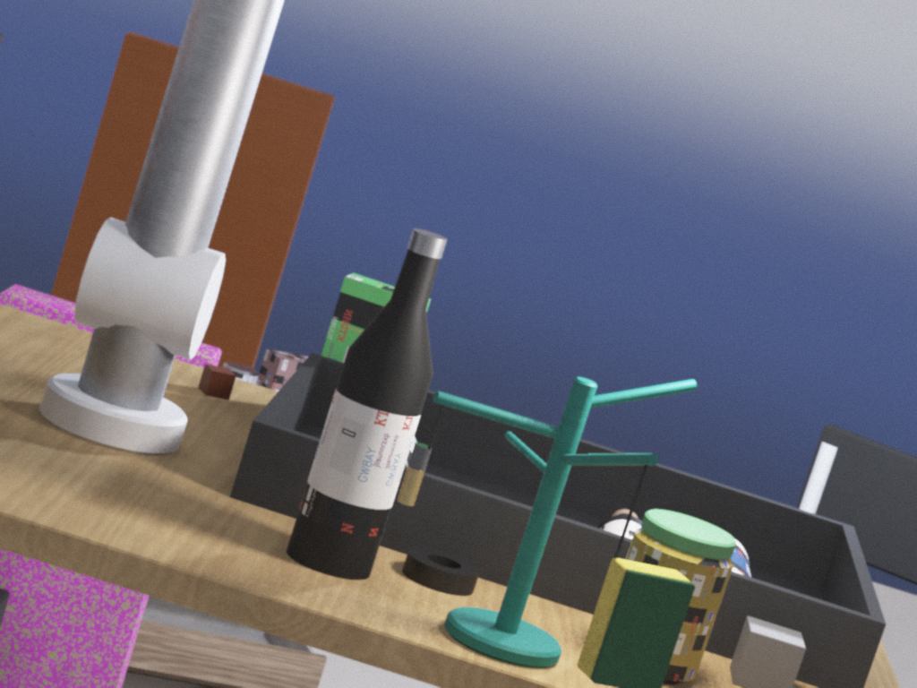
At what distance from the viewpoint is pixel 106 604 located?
389.5cm

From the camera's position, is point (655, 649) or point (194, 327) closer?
point (655, 649)

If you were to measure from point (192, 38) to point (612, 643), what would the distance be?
74.4cm

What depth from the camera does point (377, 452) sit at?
218.6 centimetres

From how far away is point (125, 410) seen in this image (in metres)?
2.40

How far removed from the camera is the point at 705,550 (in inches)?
85.41

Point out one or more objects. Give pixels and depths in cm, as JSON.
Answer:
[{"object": "battery", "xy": [414, 474], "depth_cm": 208.8}, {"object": "sponge", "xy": [635, 625], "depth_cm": 199.0}]

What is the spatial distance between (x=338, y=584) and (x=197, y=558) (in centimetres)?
12.8

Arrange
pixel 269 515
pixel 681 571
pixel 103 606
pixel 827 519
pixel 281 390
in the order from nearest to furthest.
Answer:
pixel 681 571
pixel 269 515
pixel 281 390
pixel 827 519
pixel 103 606

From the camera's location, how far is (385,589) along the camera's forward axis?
2216 mm

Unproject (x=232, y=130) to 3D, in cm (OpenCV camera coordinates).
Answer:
(-21.0, -19.8, 239.4)

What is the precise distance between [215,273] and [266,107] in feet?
11.11

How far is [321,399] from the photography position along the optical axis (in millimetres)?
2728

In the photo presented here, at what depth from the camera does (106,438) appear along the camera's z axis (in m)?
2.39

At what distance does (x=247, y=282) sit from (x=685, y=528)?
3.71 meters

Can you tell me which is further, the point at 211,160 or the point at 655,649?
the point at 211,160

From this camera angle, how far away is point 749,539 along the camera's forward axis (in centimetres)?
271.4

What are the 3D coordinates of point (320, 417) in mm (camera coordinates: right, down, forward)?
(-146, 78, 2731)
